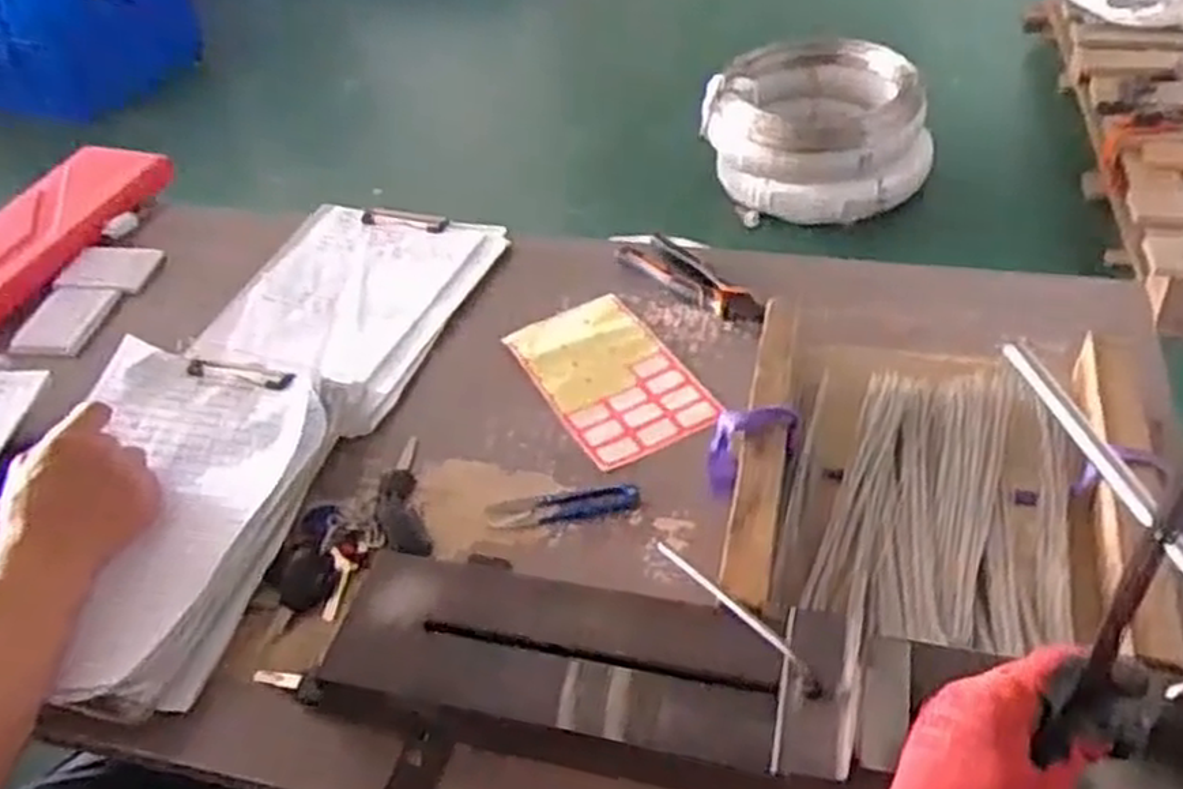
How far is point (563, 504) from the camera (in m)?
0.766
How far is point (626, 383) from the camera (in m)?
0.873
